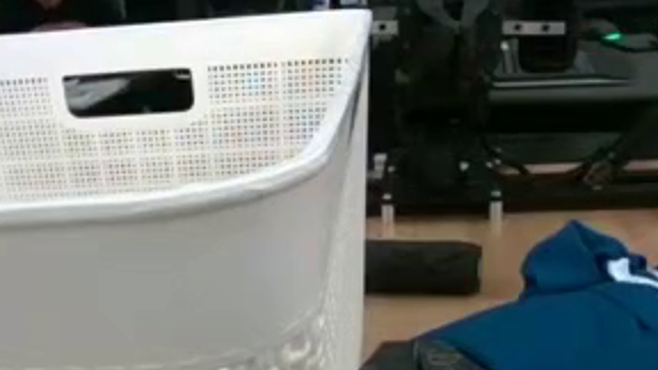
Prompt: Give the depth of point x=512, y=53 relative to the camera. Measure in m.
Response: 0.586 m.

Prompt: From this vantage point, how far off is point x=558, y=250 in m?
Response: 0.436 m.

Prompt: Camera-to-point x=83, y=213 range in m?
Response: 0.090 m.

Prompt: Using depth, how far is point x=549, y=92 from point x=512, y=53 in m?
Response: 0.465 m.

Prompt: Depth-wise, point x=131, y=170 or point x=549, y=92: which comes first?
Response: Point x=131, y=170.

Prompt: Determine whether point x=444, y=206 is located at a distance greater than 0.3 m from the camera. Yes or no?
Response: Yes.

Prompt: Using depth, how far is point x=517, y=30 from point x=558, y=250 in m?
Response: 0.212 m.

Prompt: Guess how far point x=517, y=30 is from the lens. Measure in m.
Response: 0.579 m.

